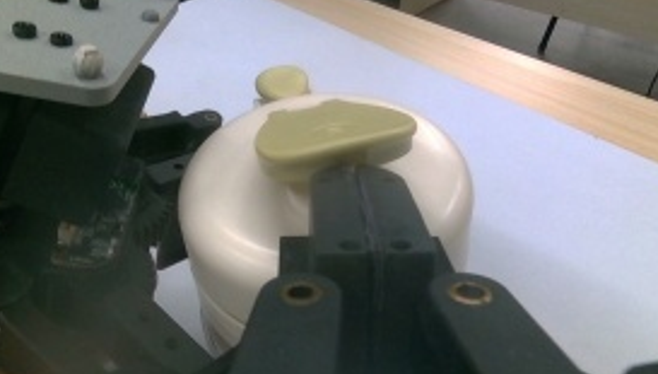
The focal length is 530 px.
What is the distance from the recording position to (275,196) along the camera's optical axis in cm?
11.6

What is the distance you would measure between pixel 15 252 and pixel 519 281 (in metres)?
0.209

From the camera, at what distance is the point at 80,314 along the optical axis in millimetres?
121

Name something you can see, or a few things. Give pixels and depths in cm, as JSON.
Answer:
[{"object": "small round yellow cap", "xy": [283, 78], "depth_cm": 17.5}]

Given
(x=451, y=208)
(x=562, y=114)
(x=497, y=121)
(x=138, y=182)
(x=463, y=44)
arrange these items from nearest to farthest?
(x=451, y=208), (x=138, y=182), (x=497, y=121), (x=562, y=114), (x=463, y=44)

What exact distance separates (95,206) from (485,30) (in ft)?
6.141

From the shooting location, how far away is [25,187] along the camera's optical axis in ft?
0.366

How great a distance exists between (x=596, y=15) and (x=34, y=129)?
1.479 metres

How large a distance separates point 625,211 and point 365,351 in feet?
0.810

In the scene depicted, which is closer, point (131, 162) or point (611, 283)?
point (131, 162)

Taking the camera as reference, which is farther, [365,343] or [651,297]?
[651,297]

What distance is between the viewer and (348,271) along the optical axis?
0.257ft

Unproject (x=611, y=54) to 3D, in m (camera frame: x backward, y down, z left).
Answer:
(-1.633, -0.408, -0.865)

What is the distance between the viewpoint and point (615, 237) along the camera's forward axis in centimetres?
26.5

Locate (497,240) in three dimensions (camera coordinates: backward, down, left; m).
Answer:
(-0.268, 0.026, -0.084)

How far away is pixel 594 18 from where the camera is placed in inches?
52.31

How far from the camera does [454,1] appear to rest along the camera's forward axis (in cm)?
202.5

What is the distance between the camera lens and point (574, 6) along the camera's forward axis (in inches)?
53.03
